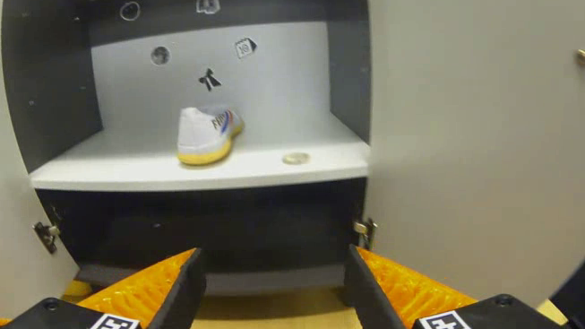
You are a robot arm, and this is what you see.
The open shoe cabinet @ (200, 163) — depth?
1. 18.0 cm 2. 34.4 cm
2
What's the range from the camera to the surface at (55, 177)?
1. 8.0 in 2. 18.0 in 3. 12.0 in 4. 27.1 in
3
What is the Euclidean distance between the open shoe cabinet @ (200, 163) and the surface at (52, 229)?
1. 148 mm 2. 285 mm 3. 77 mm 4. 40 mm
2
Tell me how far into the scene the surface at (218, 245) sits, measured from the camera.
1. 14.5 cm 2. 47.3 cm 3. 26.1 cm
2
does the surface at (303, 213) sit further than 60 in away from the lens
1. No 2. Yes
1
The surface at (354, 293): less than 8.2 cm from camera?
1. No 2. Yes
1
